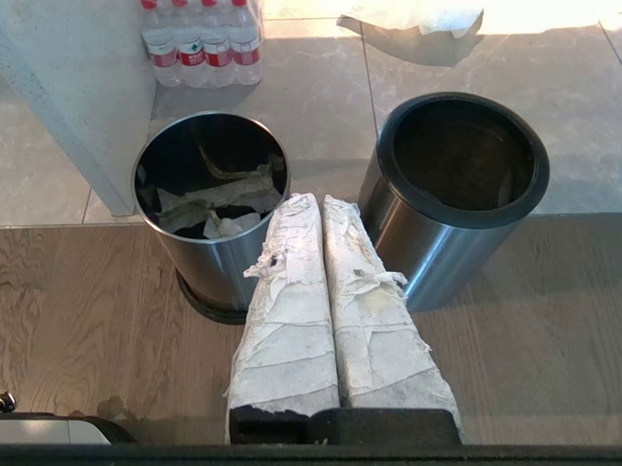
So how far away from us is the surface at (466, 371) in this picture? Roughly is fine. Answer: Approx. 72 centimetres.
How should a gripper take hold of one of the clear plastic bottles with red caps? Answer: Grip it gently around the body so the thin plastic doesn't get crushed.
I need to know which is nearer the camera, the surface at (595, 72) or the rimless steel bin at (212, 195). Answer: The rimless steel bin at (212, 195).
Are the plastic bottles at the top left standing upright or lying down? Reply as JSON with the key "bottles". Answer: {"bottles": "upright"}
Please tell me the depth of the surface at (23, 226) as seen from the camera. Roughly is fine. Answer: Approx. 80 centimetres.
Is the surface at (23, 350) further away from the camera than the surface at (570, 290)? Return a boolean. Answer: False
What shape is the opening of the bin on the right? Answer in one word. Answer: Round
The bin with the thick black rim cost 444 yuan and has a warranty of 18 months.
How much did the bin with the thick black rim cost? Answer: 444 yuan
